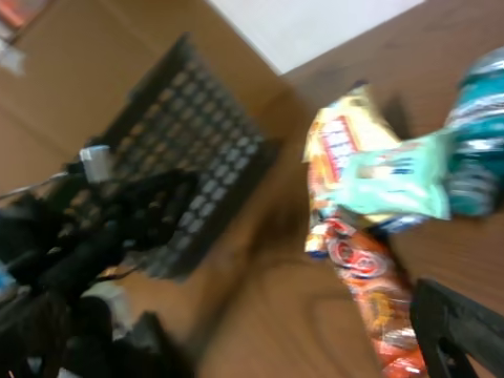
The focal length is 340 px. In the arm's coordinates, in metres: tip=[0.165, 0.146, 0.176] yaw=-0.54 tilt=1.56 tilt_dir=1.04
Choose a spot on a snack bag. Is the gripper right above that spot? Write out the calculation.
Snack bag: at (392, 183)
Spot straight below the gripper: below the picture
Error right in the picture ≈ 0.057 m
Error up in the picture ≈ 0.182 m
Picture right, in the arm's axes = (cos(yaw), sin(yaw)) = (cos(-0.54), sin(-0.54)) = (0.858, -0.514)
Picture up, in the arm's axes = (-sin(yaw), cos(yaw)) = (0.514, 0.858)
Move = error right × picture right + error up × picture up = 0.057 × (0.858, -0.514) + 0.182 × (0.514, 0.858) = (0.142, 0.127) m
Goal = tip + move = (0.165, 0.146) + (0.142, 0.127) = (0.307, 0.273) m
Distance to move = √(0.142² + 0.127²) = 0.191 m
Lined up (within 0.02 m)? 0.191 ≥ 0.02, so no
